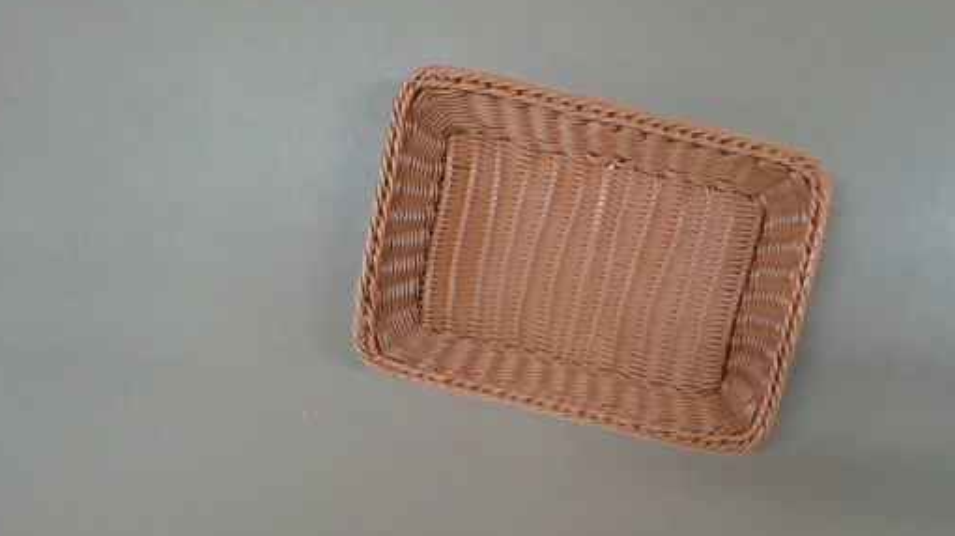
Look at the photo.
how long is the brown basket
13.4 inches

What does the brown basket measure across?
9.5 inches

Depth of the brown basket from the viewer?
24.4 inches

